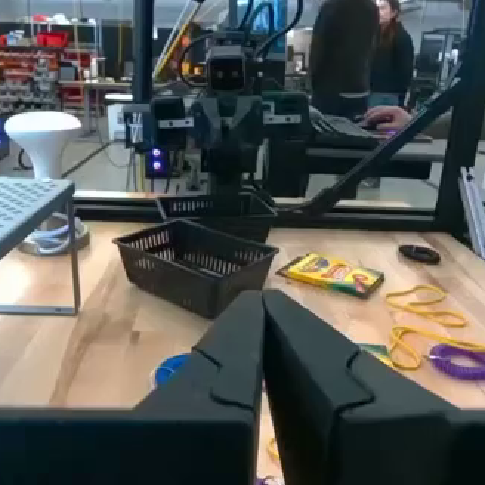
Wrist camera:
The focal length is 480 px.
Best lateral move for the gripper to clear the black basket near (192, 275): right.
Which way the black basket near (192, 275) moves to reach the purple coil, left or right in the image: right.
